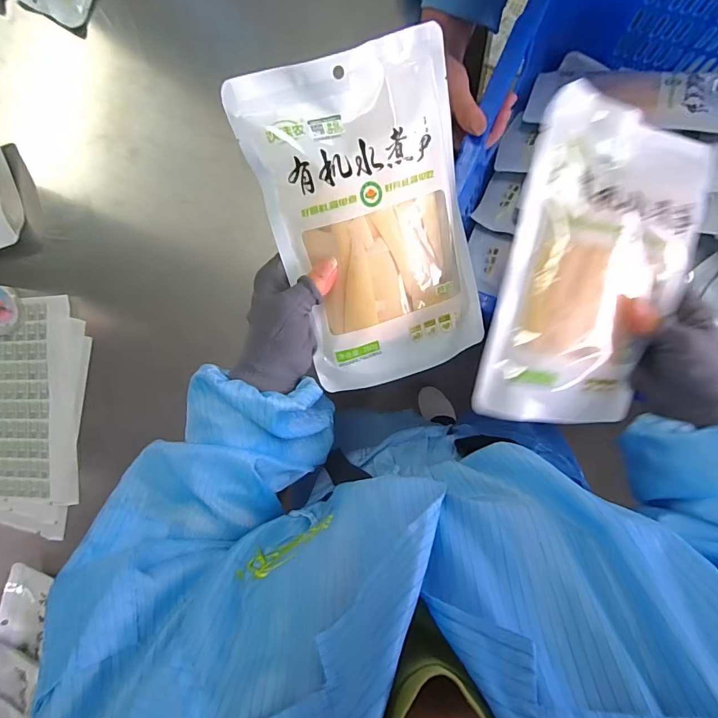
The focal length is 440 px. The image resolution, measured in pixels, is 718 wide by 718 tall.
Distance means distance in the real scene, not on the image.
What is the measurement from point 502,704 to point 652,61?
767mm

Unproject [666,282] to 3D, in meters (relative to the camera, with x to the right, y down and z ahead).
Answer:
(0.255, -0.063, 0.361)

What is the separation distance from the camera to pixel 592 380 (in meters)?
0.370

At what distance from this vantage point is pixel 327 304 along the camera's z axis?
0.369 meters

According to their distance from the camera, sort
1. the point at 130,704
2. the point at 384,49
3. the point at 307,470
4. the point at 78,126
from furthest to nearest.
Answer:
the point at 78,126, the point at 307,470, the point at 384,49, the point at 130,704

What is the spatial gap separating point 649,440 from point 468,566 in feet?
0.707

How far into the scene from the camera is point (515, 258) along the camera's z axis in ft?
1.136

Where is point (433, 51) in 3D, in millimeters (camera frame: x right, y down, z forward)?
(54, -223, 319)

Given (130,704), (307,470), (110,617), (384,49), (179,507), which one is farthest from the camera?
(307,470)

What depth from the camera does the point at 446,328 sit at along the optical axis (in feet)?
1.293

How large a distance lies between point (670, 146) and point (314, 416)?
38.1cm

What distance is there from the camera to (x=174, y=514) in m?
0.346

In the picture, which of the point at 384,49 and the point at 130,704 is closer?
the point at 130,704

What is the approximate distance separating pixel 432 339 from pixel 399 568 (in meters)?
0.216

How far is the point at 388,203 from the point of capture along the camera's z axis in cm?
33.8

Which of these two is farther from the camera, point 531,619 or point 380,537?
point 380,537

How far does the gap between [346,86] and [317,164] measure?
0.056 m

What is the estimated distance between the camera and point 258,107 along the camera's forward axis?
30.7 cm

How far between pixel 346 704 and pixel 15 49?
901mm

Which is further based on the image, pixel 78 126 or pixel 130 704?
pixel 78 126

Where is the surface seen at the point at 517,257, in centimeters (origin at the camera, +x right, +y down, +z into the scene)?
(12.5, -8.0, 34.5)

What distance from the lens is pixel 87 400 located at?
622 mm

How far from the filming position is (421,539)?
0.781 feet
